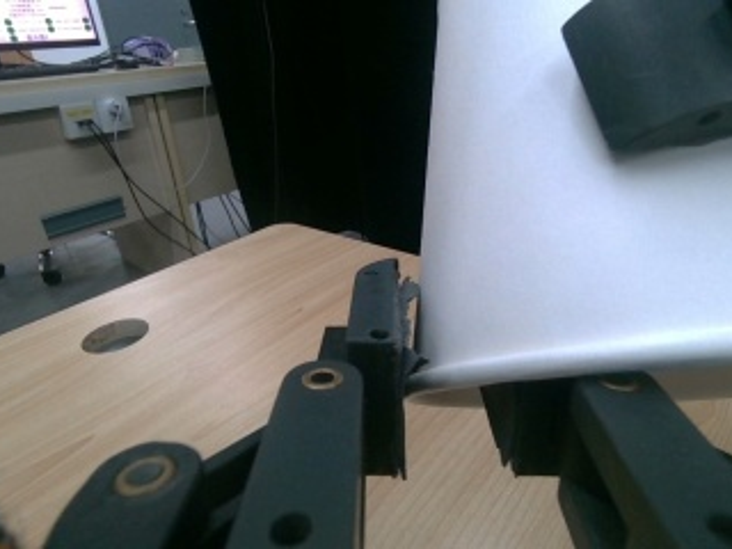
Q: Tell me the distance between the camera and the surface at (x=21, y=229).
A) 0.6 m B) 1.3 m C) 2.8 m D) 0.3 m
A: B
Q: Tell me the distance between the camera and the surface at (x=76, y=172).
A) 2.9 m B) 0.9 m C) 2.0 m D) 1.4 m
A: D
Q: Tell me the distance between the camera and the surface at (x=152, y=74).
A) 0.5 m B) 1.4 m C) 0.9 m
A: B
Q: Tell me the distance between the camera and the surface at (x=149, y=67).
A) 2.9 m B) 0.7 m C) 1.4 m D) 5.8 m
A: C
